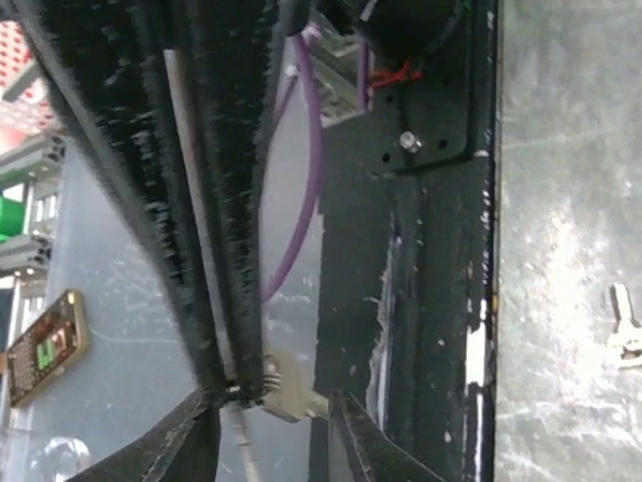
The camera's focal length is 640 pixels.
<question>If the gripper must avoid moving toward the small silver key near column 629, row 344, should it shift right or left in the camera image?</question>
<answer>Left</answer>
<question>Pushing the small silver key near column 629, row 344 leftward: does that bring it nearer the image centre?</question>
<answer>Yes</answer>
